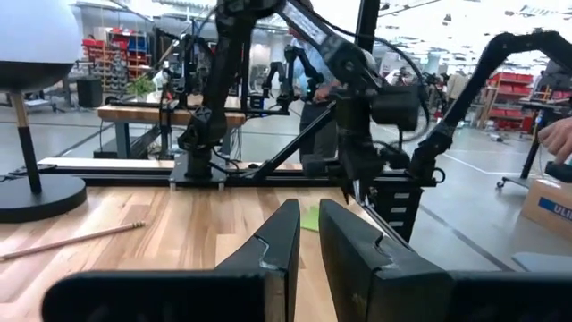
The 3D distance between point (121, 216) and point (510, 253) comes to 2.52 meters.
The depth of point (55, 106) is 4.87 meters.
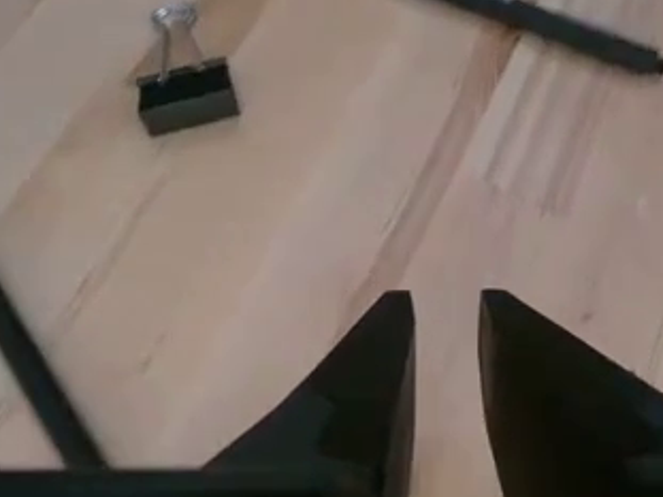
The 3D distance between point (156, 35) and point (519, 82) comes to 0.14 meters.
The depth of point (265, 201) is 0.23 meters.
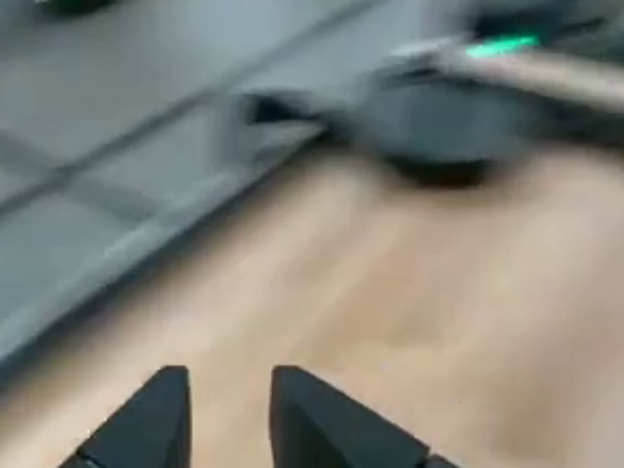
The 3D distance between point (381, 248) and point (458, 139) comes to 0.16 meters.
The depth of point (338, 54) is 3.33 meters.
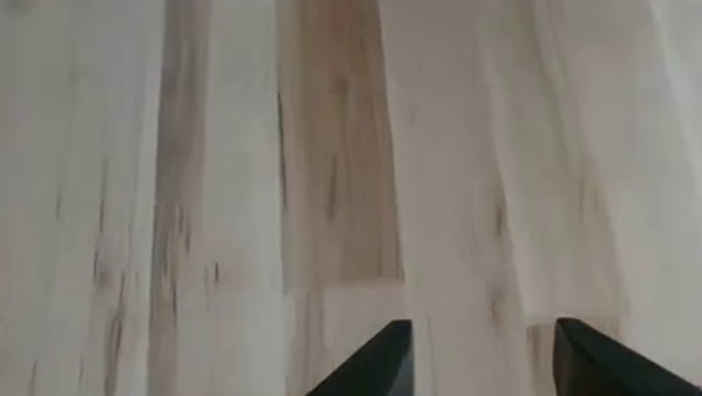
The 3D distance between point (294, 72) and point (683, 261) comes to 0.18 meters.
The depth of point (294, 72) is 0.24 meters.
